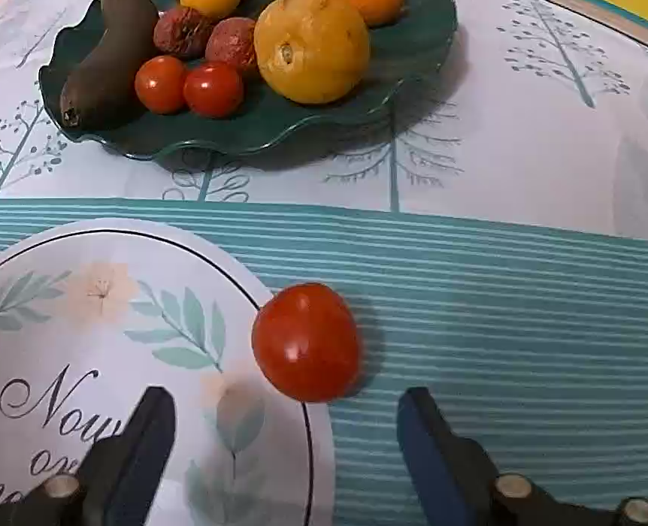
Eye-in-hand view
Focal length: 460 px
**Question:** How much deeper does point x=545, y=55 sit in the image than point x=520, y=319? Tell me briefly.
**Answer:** By about 0.085m.

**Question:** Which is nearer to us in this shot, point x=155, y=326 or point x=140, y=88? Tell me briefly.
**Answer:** The closer one is point x=155, y=326.

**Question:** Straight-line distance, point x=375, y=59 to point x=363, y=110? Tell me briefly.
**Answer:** Somewhere around 0.064m.

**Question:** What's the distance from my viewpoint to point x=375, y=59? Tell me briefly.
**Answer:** Around 0.224m.

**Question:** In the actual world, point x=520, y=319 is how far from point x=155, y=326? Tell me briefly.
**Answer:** I'd say 0.133m.

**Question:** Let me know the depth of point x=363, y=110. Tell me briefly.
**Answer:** I'd estimate 0.180m.

